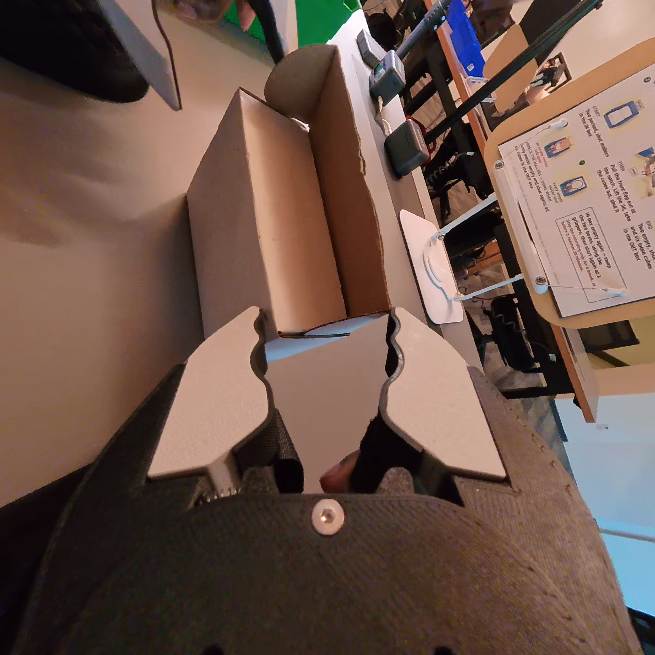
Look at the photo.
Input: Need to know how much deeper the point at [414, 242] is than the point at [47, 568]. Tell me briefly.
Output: The point at [414, 242] is farther by 18.6 inches.
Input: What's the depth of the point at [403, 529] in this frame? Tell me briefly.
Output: Close to 1.9 inches.
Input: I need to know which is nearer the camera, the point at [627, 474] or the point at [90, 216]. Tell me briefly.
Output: The point at [90, 216] sits closer.
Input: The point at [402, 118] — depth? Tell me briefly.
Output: The depth is 26.4 inches.
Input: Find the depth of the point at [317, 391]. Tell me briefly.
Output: It's about 10.9 inches away.
